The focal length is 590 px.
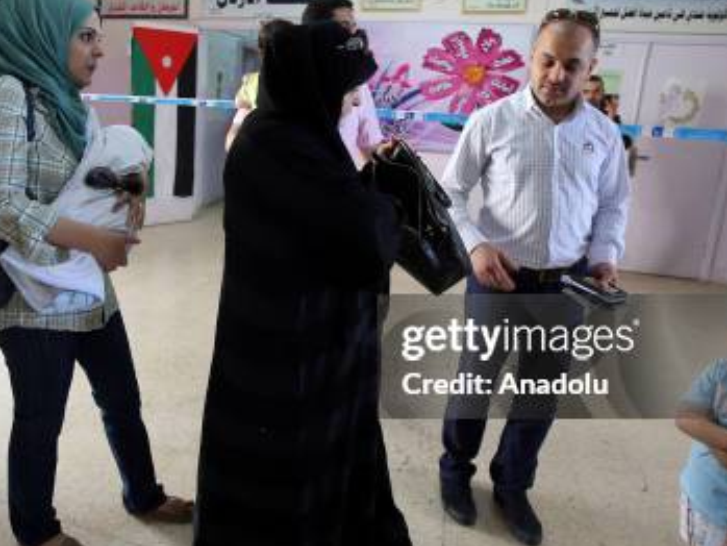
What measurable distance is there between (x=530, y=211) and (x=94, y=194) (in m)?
1.13

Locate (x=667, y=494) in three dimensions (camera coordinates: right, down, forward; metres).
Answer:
(0.95, 0.70, 2.18)

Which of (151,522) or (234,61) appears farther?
(234,61)

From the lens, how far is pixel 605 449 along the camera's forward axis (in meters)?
2.41

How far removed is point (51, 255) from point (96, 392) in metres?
0.51

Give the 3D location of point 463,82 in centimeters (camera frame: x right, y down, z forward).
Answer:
(79, -158, 490)

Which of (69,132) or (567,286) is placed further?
(567,286)

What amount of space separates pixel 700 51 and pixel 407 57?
2088 millimetres

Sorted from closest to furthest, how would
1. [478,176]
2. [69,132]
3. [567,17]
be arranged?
1. [69,132]
2. [567,17]
3. [478,176]

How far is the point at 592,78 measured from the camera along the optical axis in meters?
4.40

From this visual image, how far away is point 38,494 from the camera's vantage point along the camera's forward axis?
1.37 m

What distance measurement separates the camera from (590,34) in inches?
61.1

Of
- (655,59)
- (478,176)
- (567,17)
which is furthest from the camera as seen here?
(655,59)

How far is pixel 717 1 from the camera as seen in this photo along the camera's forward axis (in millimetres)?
4501

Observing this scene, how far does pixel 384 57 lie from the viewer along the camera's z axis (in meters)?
4.92

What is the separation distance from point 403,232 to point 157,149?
4.09 metres

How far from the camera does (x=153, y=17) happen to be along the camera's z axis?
5.06 metres

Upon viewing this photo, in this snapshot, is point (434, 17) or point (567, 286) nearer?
point (567, 286)

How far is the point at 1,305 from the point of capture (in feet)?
3.68

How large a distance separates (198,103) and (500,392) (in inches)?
111

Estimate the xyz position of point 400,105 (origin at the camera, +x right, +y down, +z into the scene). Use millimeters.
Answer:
(300, -1447, 5039)

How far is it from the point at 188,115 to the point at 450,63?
230 cm

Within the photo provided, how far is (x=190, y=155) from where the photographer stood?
514cm
